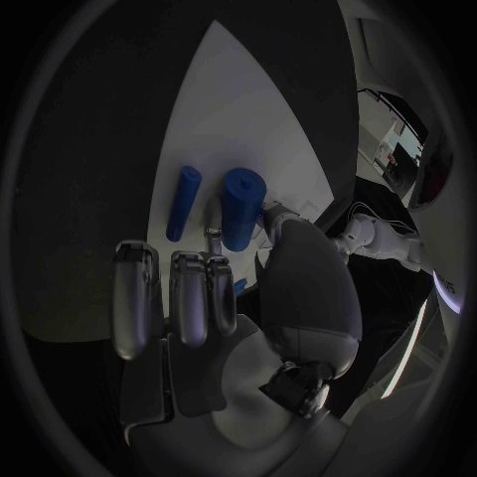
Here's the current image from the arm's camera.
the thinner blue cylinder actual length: 48 mm
